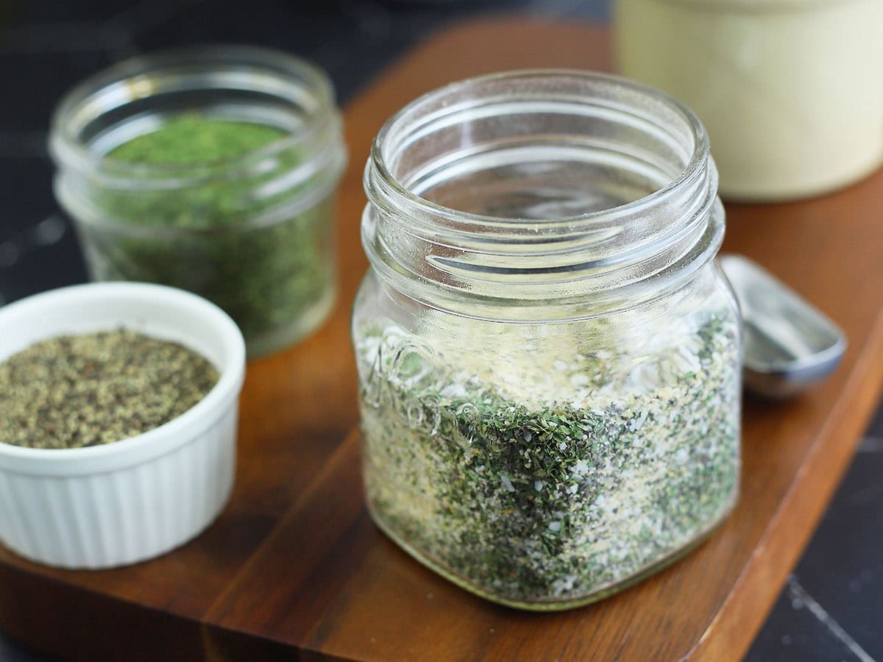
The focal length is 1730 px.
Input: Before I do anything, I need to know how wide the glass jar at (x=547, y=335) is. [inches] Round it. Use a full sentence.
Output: The width of the glass jar at (x=547, y=335) is 3 in.
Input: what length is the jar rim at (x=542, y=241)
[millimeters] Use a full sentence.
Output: The longest side of the jar rim at (x=542, y=241) is approximately 68 mm.
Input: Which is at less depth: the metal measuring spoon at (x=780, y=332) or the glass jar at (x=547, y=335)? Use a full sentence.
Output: Looking at the metal measuring spoon at (x=780, y=332) and the glass jar at (x=547, y=335), what sits nearer the lens is the glass jar.
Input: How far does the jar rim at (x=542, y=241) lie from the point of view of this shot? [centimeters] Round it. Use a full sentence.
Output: The distance from the camera to the jar rim at (x=542, y=241) is 32 cm.
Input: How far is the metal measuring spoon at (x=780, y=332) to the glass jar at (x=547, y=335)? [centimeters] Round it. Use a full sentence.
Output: Taking depth into account, the metal measuring spoon at (x=780, y=332) and the glass jar at (x=547, y=335) are 10 cm apart.
